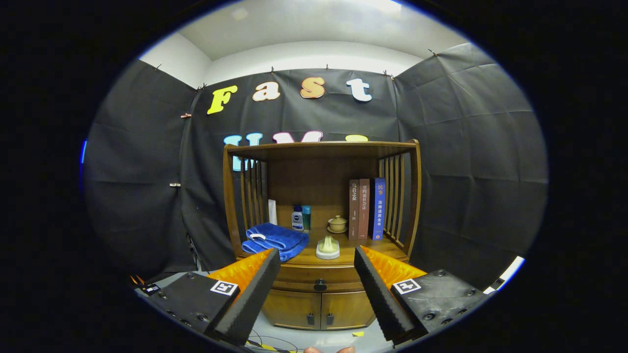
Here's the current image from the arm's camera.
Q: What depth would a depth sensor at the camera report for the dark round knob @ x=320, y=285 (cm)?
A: 38.3
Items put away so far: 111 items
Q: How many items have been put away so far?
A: 111 items
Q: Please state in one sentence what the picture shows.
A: A two-jawed gripper faces a wooden cabinet holding books, bottles, a blue cloth and other small items.
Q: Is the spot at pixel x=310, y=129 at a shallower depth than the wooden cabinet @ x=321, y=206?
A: No
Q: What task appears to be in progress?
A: Possibly handling items on a cabinet
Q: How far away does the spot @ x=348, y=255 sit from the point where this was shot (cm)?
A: 45.4
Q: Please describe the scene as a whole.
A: A fisheye view shows a wooden cabinet with slatted sides standing before walls draped in black fabric, with colourful letters mounted above it. A folded blue cloth, bottles, a lidded vessel, a small pale object and several upright books rest on its surface. Two dark gripper jaws with orange parts and square markers extend into the foreground.
